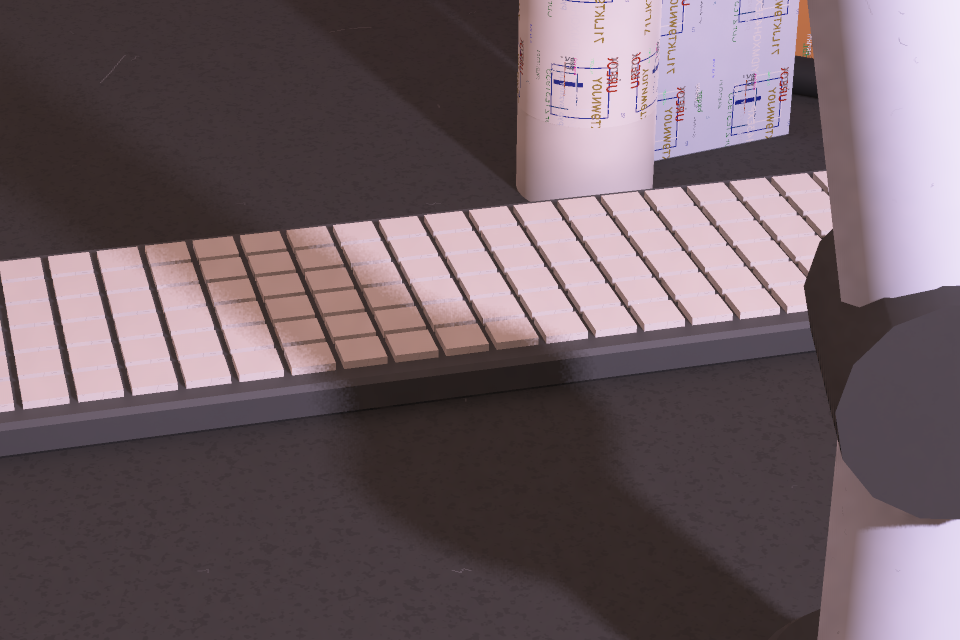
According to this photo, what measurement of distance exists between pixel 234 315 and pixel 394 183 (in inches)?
6.49

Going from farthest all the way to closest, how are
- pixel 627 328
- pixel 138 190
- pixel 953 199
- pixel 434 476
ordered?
pixel 138 190 > pixel 627 328 > pixel 434 476 > pixel 953 199

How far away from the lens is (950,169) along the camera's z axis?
1.649ft

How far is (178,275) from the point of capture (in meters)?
0.846

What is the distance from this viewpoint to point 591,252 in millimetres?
870

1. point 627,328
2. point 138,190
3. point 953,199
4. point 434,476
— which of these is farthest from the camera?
point 138,190

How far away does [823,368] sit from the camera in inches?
21.47

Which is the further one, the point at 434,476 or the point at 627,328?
the point at 627,328

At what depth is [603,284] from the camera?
0.842 m

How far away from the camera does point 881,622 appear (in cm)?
56.7

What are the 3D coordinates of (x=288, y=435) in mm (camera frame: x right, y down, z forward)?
(-68, 41, 775)

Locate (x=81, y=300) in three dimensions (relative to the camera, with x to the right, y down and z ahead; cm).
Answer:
(-15.1, -0.7, 82.7)

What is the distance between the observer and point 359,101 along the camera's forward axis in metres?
1.043

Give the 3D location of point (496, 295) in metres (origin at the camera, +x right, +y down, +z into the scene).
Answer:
(0.006, -0.009, 0.836)

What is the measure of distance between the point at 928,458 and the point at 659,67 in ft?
1.505

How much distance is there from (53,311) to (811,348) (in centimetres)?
28.6

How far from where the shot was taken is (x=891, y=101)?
1.628 ft

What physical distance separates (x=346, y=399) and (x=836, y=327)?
28.2 centimetres

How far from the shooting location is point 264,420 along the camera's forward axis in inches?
30.67

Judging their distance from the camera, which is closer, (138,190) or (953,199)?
(953,199)

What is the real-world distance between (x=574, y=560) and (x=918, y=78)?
26.3cm

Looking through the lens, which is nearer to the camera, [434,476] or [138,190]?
[434,476]

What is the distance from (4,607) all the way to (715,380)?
0.277m
